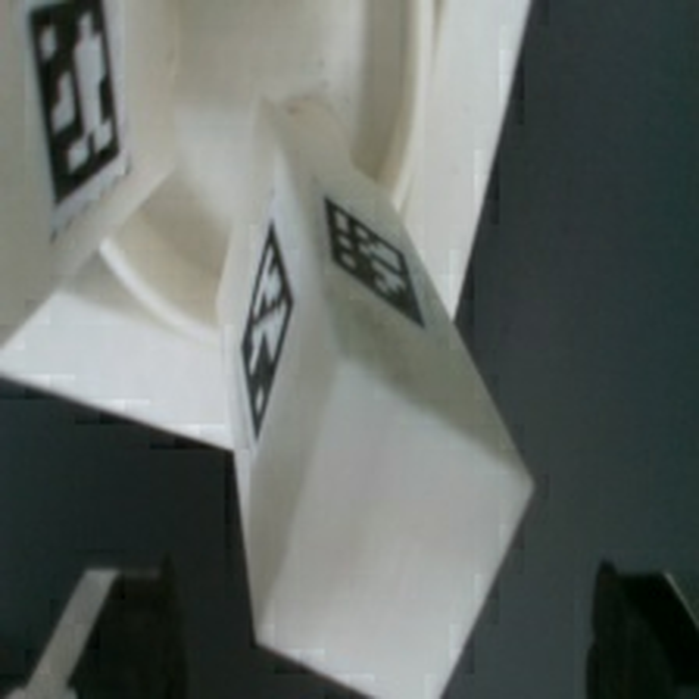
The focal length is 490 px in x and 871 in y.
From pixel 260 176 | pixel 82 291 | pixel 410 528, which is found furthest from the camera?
pixel 82 291

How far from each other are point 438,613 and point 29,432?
171 mm

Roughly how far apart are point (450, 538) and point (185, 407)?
0.10 metres

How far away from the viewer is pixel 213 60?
0.14m

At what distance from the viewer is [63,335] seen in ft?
0.47

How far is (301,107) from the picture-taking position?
0.480 feet

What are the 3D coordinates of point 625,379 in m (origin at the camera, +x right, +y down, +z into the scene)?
(0.108, 0.008, 0.197)

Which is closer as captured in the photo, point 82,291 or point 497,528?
point 497,528

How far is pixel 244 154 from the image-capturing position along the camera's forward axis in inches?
5.98

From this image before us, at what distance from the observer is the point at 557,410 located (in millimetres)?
200

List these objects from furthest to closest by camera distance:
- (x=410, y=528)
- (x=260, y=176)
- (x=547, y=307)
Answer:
(x=547, y=307) > (x=260, y=176) > (x=410, y=528)

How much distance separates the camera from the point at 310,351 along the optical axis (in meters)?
0.08

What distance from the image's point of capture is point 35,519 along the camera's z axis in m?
0.20

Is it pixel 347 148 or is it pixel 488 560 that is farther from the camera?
pixel 347 148

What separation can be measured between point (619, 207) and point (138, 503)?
0.637ft

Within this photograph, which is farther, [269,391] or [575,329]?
[575,329]

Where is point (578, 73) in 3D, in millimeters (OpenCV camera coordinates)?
(73, -50, 161)

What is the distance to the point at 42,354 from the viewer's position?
144 mm

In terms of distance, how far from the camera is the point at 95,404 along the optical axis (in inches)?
5.91

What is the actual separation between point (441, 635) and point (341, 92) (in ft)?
0.32

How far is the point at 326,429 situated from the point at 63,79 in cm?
6.2

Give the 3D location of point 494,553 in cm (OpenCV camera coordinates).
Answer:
(2.4, 2.0, 8.4)

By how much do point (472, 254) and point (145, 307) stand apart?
11.0 cm
